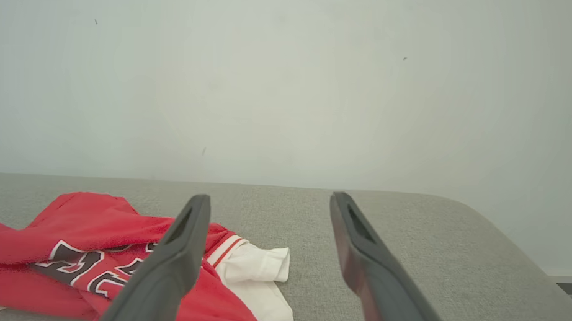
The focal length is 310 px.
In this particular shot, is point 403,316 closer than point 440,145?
Yes

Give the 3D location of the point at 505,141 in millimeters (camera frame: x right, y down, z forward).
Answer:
(442, -38, 616)

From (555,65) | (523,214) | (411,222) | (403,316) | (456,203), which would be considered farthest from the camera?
(523,214)

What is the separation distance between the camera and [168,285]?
0.235 feet

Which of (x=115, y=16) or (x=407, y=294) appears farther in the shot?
(x=115, y=16)

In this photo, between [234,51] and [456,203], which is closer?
[456,203]

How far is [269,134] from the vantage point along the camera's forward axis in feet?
2.084

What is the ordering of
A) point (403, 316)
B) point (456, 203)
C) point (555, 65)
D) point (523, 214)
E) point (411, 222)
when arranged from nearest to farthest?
1. point (403, 316)
2. point (411, 222)
3. point (456, 203)
4. point (555, 65)
5. point (523, 214)

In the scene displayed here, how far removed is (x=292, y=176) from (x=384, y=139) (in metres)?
0.204

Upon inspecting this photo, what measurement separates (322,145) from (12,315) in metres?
0.534

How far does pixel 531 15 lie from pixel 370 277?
0.686 m

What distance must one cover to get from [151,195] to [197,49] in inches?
11.93

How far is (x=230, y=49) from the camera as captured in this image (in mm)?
590

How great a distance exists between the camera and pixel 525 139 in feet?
2.009

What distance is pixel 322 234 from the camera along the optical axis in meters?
0.360

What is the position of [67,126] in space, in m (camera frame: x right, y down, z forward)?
(-0.467, -0.073, 0.644)

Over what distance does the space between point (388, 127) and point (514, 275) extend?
35.6 centimetres

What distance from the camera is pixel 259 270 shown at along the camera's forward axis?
264 mm

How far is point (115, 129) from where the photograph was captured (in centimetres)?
64.3

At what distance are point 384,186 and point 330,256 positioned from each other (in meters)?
0.377

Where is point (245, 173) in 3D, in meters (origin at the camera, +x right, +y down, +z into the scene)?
(-0.087, 0.029, 0.663)

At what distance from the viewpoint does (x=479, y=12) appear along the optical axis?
553mm

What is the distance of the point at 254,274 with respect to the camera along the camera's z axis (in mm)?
264
